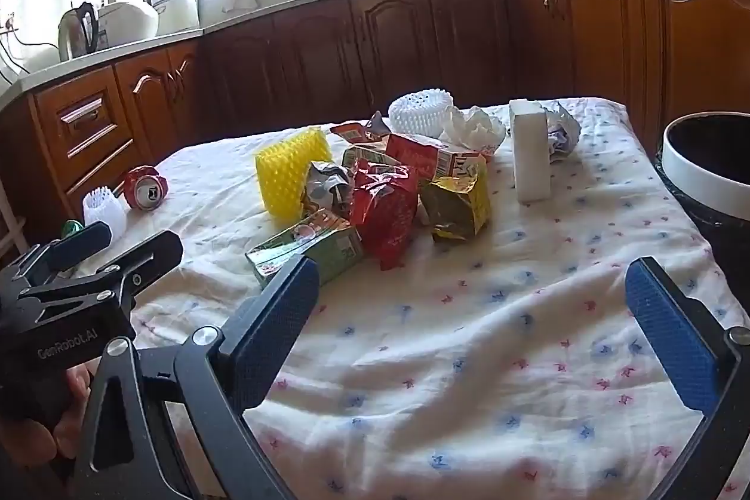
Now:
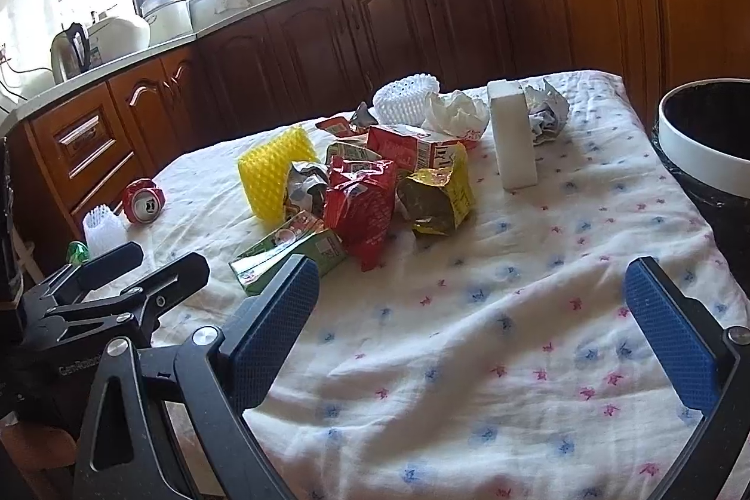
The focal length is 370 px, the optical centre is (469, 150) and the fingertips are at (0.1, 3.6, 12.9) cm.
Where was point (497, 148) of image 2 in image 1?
[515, 163]
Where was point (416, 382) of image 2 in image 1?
[444, 371]
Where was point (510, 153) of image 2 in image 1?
[528, 167]
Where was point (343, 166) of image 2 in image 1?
[368, 168]
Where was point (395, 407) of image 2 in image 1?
[423, 396]
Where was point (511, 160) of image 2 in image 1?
[528, 174]
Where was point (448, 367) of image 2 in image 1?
[475, 357]
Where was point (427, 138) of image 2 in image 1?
[446, 149]
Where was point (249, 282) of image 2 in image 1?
[269, 273]
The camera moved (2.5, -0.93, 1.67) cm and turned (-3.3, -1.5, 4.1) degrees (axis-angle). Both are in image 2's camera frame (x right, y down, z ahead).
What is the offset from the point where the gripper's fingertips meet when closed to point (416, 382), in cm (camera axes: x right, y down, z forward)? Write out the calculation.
Match in image 1: (444, 371)
Lens distortion: too large to triangulate
Depth ≈ 15.3 cm
Right of the camera ≈ -2.6 cm
Down from the camera ≈ 11.3 cm
From the fingertips = (right, down, depth) - fingertips = (-2.6, 11.3, 15.3) - (0.1, 3.6, 12.9) = (-2.7, 7.7, 2.4) cm
Would the fingertips close on that exact spot? no
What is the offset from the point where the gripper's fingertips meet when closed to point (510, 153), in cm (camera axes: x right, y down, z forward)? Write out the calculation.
Match in image 1: (528, 167)
Lens distortion: small
Without the rotation = (528, 167) rotated by (3.3, 1.5, -4.1) degrees = (538, 141)
Shift in x = 538 - 510 = 28 px
Pixels from centre = 538 - 469 = 69 px
Depth = (focal length · move right - pixels from centre · move ahead) / shift = (370 · 2.5 - 69 · 1.67) / 28 = (925 - 115.23) / 28 = 809.77 / 28 = 28.9 cm
Right of the camera = (x - centre x) · depth / focal length = (510 - 469) · 28.9 / 370 = 3.2 cm
Down from the camera = (y - centre y) · depth / focal length = (153 - 150) · 28.9 / 370 = 0.2 cm
From the fingertips = (right, down, depth) - fingertips = (3.2, 0.2, 28.9) - (0.1, 3.6, 12.9) = (3.1, -3.4, 16.0) cm
Would the fingertips close on that exact spot? no
